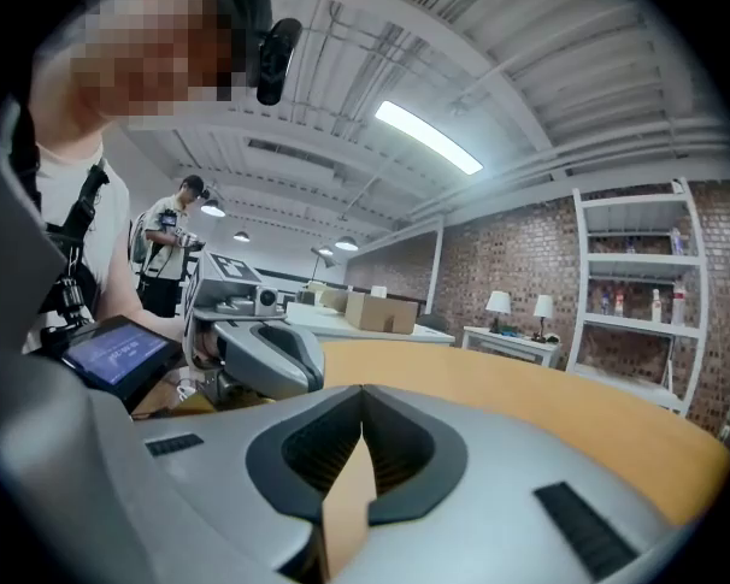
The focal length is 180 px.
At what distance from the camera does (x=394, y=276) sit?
4.118 m

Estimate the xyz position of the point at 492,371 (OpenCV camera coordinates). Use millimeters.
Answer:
(345, 217, 411)

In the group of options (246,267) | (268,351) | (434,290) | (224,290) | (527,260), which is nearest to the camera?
(268,351)

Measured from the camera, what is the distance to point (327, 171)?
238.4cm

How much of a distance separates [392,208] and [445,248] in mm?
1588

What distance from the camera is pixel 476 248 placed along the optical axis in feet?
7.557

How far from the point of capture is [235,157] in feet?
7.787

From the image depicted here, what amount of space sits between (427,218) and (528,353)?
115.48 inches

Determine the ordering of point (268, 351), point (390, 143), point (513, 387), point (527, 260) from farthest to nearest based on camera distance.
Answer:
point (390, 143), point (527, 260), point (513, 387), point (268, 351)

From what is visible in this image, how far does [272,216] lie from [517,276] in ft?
18.346

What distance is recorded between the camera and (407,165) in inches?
90.66

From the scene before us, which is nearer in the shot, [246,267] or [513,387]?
[246,267]

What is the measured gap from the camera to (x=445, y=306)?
2708 mm

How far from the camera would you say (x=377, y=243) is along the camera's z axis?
15.800 ft

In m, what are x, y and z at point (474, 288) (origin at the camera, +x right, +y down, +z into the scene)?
(1.498, -0.050, 2.276)

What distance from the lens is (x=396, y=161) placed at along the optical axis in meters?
2.269

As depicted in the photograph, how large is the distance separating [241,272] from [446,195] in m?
2.860

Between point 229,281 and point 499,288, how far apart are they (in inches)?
98.54

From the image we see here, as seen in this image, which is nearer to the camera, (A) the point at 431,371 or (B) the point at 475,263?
(A) the point at 431,371

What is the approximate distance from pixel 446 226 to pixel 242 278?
3.319 m

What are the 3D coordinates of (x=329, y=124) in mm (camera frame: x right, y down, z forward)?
(-440, -2074, 1750)

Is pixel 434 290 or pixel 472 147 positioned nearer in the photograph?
pixel 472 147

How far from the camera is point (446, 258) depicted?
2.818m
